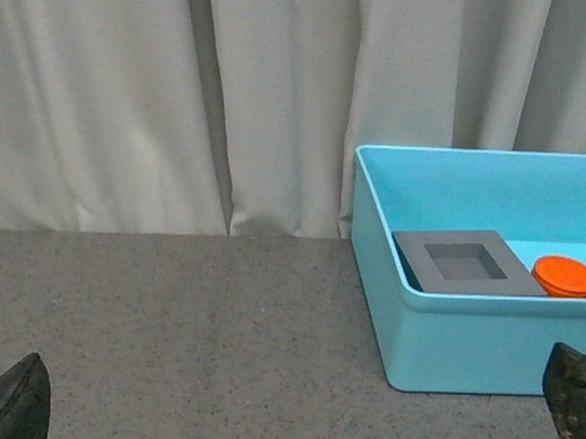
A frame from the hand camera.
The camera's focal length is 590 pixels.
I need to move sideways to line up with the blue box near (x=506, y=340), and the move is 0.183 meters to the right.
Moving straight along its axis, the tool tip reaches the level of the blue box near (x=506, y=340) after 0.251 meters.
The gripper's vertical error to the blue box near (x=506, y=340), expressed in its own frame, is 0.186 meters down.
